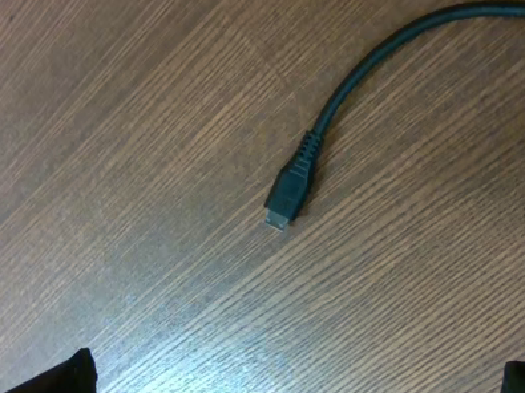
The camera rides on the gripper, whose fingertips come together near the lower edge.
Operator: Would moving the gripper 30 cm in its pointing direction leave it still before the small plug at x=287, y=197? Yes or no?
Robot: No.
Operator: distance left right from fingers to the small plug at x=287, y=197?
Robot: The horizontal offset in the image from the tool tip to the small plug at x=287, y=197 is 0.8 cm left.
